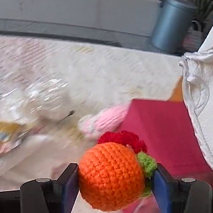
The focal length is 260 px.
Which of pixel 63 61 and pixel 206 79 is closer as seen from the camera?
pixel 206 79

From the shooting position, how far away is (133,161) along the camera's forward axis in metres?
0.132

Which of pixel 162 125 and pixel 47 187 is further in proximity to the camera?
pixel 162 125

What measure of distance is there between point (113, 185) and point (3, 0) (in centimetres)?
167.8

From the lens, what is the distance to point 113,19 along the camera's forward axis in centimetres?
176.2

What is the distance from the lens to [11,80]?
457mm

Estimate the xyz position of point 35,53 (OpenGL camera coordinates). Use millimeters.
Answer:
(-159, 118, -558)

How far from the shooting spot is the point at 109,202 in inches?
4.87

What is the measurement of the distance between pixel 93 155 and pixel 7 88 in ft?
1.163

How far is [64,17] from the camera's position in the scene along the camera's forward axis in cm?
166.9

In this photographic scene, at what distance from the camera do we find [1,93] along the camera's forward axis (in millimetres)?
425

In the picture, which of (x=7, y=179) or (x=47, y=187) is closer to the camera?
(x=47, y=187)

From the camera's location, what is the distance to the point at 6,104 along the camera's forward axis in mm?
355

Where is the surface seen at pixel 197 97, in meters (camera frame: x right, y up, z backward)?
(0.078, 0.007, -0.215)

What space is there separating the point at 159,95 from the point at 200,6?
1715 millimetres

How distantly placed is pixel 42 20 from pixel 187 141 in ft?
5.235

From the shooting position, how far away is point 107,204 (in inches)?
4.89

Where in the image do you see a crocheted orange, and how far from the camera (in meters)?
(112,176), 0.124 meters
